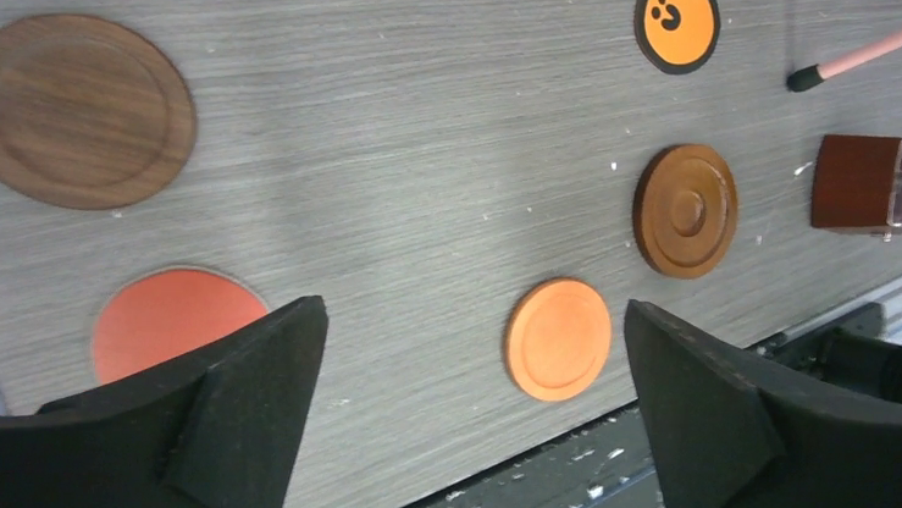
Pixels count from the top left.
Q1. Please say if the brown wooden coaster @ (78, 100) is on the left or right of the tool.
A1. left

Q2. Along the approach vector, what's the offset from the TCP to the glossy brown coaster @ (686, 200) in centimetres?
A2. 21.6

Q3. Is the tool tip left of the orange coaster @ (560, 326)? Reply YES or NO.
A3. YES

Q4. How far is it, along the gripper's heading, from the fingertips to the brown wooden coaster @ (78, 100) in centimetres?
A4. 12.4

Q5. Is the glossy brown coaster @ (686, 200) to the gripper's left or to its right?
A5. right

